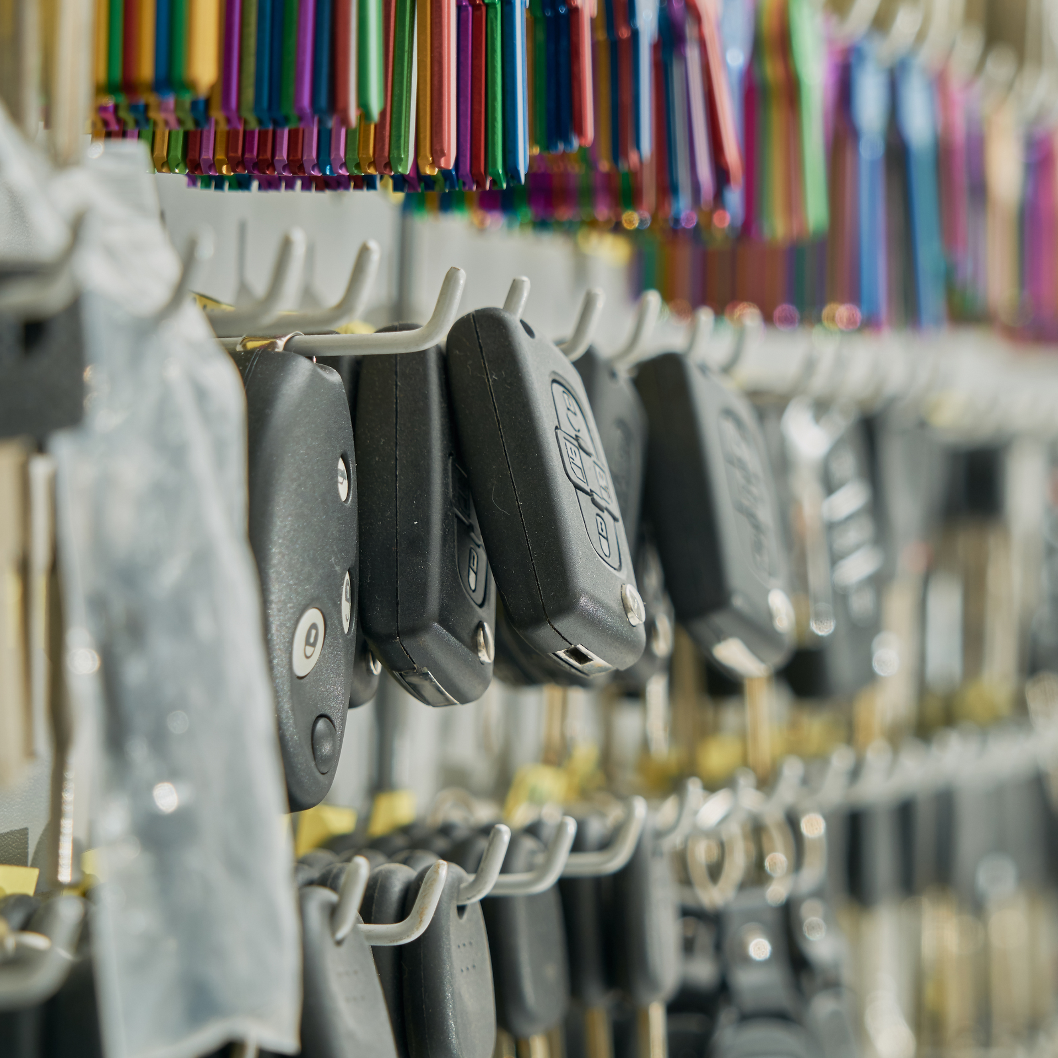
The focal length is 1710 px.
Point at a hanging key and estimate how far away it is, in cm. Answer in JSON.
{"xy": [303, 555], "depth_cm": 26.3}
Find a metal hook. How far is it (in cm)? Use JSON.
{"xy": [393, 338], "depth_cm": 27.4}
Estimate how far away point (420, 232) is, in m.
0.390
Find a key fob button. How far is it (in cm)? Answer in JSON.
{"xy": [601, 531], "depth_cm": 29.3}
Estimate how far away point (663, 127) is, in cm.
35.1
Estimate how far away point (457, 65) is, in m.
0.293
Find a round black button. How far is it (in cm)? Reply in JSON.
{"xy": [324, 744], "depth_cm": 27.0}
